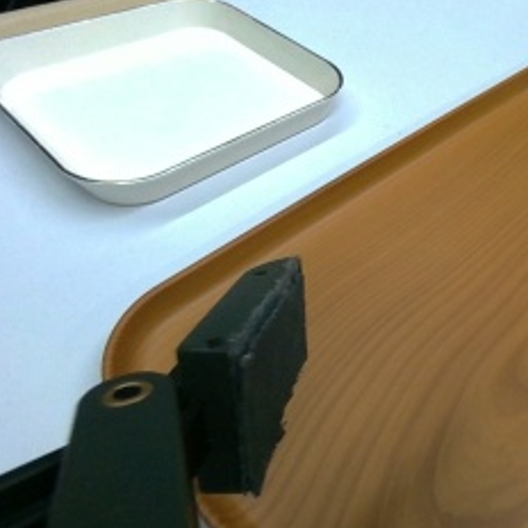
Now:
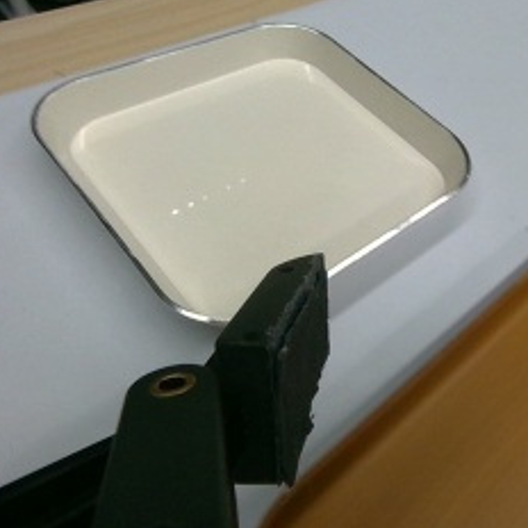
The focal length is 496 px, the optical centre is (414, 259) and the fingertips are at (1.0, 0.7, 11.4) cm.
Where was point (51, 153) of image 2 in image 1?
out of view
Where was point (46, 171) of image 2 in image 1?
out of view
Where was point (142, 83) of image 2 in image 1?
[68, 41]
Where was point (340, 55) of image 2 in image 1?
[238, 17]
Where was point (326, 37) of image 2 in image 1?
[227, 5]
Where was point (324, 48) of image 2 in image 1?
[226, 14]
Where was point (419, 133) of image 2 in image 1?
[301, 64]
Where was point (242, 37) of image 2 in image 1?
[157, 8]
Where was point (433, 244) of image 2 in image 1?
[314, 146]
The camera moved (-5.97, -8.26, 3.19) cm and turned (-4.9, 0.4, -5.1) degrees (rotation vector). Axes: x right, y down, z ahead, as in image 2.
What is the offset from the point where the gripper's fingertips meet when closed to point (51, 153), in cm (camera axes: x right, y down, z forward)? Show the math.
Same point in image 1: out of view, so can't triangulate
Depth by eye ≈ 20.1 cm
Right of the camera ≈ -14.9 cm
Down from the camera ≈ -4.4 cm
Offset = (right, down, depth) − fingertips = (-14.9, -4.4, 20.1) − (1.0, 0.7, 11.4) = (-15.9, -5.1, 8.7) cm
Between the fingers? no
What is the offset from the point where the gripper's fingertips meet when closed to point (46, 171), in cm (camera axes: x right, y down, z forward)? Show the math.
Same point in image 1: out of view, so can't triangulate
Depth by eye ≈ 21.4 cm
Right of the camera ≈ -16.1 cm
Down from the camera ≈ -3.8 cm
Offset = (right, down, depth) − fingertips = (-16.1, -3.8, 21.4) − (1.0, 0.7, 11.4) = (-17.1, -4.5, 10.0) cm
Between the fingers? no
